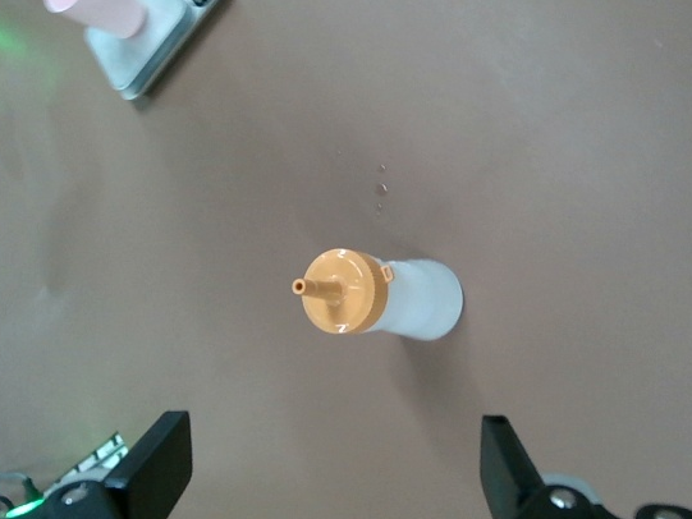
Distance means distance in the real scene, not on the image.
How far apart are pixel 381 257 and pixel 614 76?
0.251 m

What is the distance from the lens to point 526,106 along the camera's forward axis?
0.416 metres

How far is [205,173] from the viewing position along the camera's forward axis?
598 mm

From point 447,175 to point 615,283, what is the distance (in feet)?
0.551

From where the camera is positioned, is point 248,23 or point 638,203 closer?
point 638,203

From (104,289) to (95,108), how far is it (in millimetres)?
267

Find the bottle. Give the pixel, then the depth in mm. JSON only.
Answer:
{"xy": [394, 295], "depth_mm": 317}

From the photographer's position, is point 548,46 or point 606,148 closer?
point 606,148

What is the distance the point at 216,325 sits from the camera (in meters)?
0.563

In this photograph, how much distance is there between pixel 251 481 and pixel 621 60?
52.0cm

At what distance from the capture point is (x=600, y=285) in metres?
0.374

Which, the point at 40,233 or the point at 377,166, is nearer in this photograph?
the point at 377,166

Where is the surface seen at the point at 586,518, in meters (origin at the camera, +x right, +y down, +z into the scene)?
(0.048, 0.052, 0.097)

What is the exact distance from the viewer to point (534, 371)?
1.286 feet

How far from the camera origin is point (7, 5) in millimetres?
881

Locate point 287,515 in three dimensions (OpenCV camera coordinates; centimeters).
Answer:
(-5.7, 25.0, 49.1)

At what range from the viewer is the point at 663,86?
365 mm

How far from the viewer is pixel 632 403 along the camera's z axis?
0.355 meters
